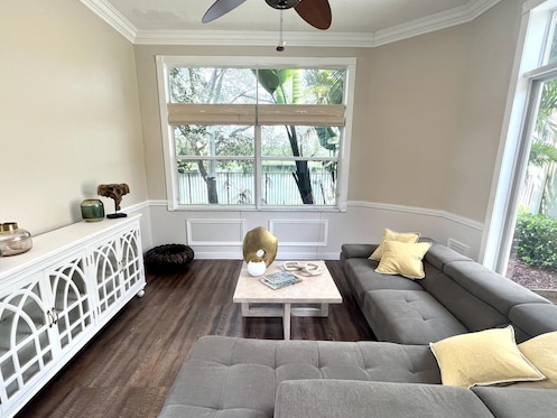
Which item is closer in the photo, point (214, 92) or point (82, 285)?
point (82, 285)

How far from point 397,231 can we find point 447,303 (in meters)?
1.70

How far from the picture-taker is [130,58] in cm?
354

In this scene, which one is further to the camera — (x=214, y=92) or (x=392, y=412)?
(x=214, y=92)

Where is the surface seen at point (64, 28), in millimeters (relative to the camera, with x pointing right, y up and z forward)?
(-1739, 1451, 2391)

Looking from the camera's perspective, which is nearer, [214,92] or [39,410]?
[39,410]

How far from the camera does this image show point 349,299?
2.89 m

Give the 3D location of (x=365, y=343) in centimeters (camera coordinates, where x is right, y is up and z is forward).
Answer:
(49, -77, 159)

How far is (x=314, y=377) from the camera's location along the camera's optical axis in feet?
4.35

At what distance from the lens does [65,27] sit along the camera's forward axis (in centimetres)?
241

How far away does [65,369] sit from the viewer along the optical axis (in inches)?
73.6

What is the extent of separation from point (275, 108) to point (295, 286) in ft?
8.04

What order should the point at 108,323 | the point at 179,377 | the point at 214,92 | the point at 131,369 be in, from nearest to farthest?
the point at 179,377, the point at 131,369, the point at 108,323, the point at 214,92

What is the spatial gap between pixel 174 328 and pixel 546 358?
7.73 ft

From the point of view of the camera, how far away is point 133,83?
3.60m

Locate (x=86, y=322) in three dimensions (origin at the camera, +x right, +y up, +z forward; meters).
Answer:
(-1.40, -0.83, 2.01)

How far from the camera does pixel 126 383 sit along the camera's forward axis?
1.75m

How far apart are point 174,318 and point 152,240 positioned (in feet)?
5.93

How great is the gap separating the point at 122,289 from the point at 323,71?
3.45 meters

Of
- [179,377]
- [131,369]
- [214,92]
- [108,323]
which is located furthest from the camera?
[214,92]

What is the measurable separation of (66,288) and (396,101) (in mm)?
3763

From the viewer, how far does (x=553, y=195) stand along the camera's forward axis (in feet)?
7.21

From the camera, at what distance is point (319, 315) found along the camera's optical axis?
8.37 feet
